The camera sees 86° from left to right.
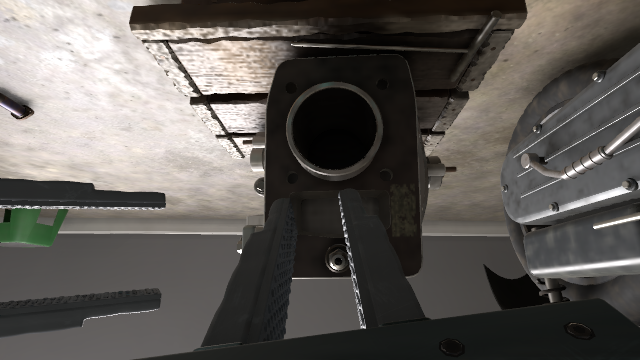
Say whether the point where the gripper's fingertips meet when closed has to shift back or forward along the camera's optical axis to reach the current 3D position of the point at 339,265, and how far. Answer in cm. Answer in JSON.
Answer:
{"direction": "forward", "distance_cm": 2.0}

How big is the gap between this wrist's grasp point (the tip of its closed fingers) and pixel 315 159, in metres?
0.14

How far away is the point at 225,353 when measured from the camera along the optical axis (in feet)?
0.24

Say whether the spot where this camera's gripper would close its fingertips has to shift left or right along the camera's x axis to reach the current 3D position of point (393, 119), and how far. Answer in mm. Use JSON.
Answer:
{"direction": "right", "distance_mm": 58}

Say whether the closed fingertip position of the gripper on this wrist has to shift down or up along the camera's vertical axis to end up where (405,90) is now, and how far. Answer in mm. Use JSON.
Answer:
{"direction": "up", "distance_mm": 89}

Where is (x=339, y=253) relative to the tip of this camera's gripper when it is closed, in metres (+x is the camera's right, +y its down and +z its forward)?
(0.014, 0.030, 0.023)

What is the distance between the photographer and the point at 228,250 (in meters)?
2.24

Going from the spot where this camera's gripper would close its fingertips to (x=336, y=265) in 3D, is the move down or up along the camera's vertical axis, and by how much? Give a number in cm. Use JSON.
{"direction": "down", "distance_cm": 3.7}

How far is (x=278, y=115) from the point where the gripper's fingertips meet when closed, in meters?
0.10

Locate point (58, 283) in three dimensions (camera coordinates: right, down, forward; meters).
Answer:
(-1.646, 0.651, 2.168)

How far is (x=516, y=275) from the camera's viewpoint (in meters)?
2.21

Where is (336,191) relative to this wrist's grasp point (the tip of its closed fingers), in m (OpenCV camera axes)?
(0.014, -0.011, 0.061)

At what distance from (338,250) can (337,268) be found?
15 millimetres

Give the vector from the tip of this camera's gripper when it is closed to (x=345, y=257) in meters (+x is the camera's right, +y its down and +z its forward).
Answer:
(0.018, 0.032, 0.022)

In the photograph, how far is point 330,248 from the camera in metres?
0.25

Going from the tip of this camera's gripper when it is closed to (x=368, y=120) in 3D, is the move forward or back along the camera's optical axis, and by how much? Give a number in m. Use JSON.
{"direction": "forward", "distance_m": 0.058}

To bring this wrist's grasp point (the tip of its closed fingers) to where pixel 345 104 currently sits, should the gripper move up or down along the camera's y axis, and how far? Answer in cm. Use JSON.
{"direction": "up", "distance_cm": 7.9}

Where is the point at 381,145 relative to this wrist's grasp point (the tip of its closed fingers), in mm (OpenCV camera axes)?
(48, -46, 56)
